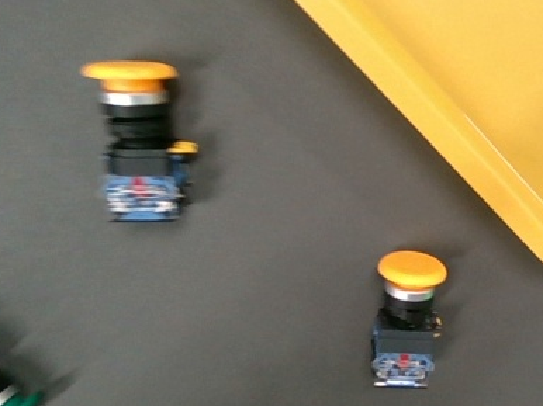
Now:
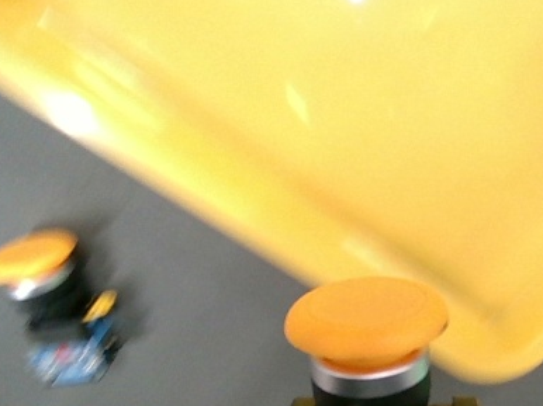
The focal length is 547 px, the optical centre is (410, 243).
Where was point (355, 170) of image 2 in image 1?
[463, 42]
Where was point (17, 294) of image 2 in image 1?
[113, 99]
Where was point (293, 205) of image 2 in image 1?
[403, 62]
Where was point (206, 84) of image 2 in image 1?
out of view
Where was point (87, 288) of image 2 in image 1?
[172, 129]
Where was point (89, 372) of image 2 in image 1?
[160, 212]
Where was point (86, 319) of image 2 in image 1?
[172, 150]
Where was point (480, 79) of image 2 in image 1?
out of view
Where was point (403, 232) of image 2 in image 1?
[495, 115]
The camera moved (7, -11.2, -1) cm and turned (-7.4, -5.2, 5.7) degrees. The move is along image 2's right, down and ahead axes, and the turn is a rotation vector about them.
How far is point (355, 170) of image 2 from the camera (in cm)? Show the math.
In image 1: (463, 42)
Lens distortion: small
Corrected for the turn = (463, 42) rotated by (7.4, 5.2, -5.7) degrees = (493, -53)
Shift in y = -53 - 170 = -223 px
Pixels from centre = -53 - 243 = -296 px
Depth = (focal length * move down - pixels from centre * move ahead) / shift = (547 * (-11.2) - (-296) * (-1)) / (-223) = (-6126.4 - 296) / (-223) = -6422.4 / (-223) = 28.8 cm
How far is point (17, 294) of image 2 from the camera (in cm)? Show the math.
In image 1: (113, 99)
Lens distortion: small
Corrected for the turn = (113, 99) rotated by (7.4, 5.2, -5.7) degrees = (148, 57)
Shift in y = 57 - 294 = -237 px
Pixels from centre = 57 - 243 = -186 px
Depth = (focal length * move down - pixels from centre * move ahead) / shift = (547 * (-11.2) - (-186) * (-1)) / (-237) = (-6126.4 - 186) / (-237) = -6312.4 / (-237) = 26.6 cm
